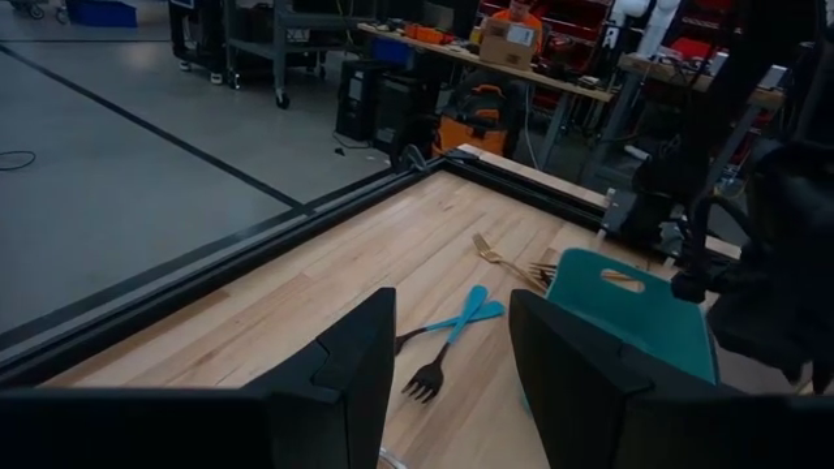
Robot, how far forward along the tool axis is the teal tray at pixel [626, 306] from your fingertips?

About 12.8 in

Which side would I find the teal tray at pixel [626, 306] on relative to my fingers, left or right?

Right

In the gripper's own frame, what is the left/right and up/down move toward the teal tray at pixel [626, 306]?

8.8 in right / 7.1 in down

